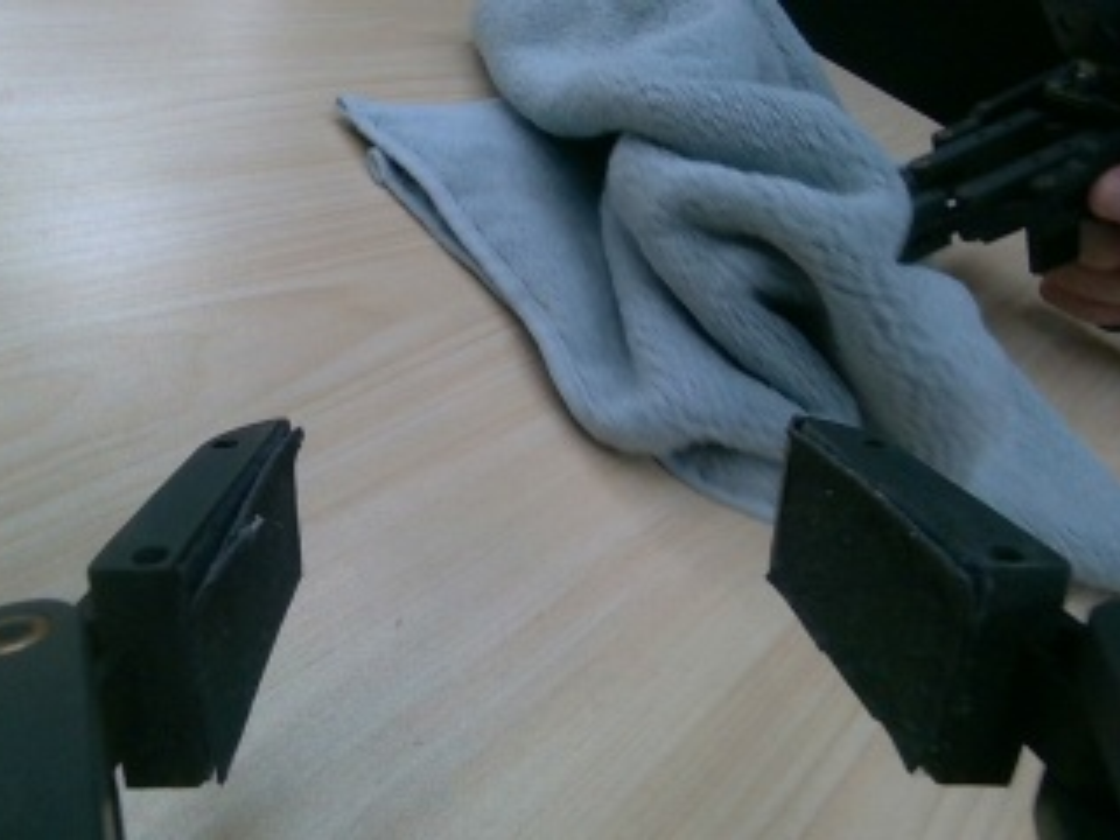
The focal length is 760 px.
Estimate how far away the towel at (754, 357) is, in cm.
20.4
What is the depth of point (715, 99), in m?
0.224
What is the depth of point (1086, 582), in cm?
22.7
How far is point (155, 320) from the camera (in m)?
0.203
